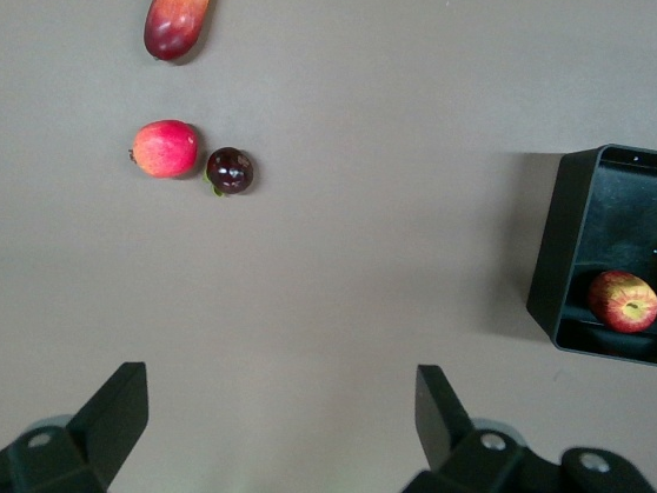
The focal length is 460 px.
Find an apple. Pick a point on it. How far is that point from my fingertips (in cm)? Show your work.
Where the fingertips would meet: pixel (281, 388), depth ≈ 16.4 cm
Apple: pixel (623, 300), depth ≈ 55.2 cm
Ahead = object depth - fingertip depth = 55.2 - 16.4 = 38.8 cm
Right of the fingertips ≈ 39.3 cm
Down from the fingertips ≈ 4.2 cm
Straight-line distance = √(ahead² + right² + down²) = √(38.8² + 39.3² + 4.2²) = 55.4 cm
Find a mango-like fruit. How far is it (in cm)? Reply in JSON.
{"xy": [178, 14], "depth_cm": 55.3}
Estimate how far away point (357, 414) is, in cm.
66.3
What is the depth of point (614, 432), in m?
0.644
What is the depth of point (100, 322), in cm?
66.7
